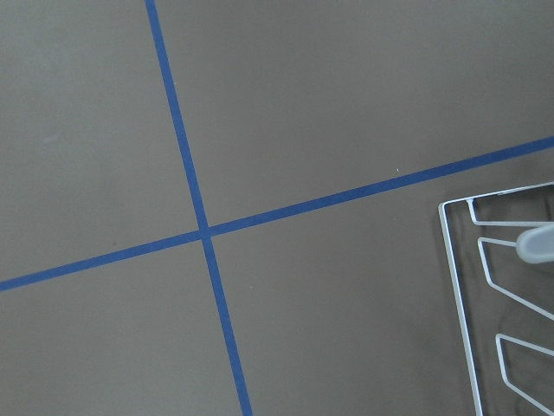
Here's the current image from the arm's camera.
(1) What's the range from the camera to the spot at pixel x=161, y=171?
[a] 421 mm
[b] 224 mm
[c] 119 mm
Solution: [a] 421 mm
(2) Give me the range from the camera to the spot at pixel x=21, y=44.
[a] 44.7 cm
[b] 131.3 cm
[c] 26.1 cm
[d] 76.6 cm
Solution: [a] 44.7 cm
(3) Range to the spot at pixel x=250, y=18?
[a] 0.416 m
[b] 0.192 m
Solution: [a] 0.416 m
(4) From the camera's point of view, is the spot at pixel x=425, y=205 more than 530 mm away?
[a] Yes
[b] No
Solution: [b] No
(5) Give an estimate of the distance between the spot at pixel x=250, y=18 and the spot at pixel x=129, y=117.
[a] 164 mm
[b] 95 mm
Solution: [a] 164 mm
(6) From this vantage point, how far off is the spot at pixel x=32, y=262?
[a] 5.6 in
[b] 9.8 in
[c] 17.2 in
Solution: [c] 17.2 in
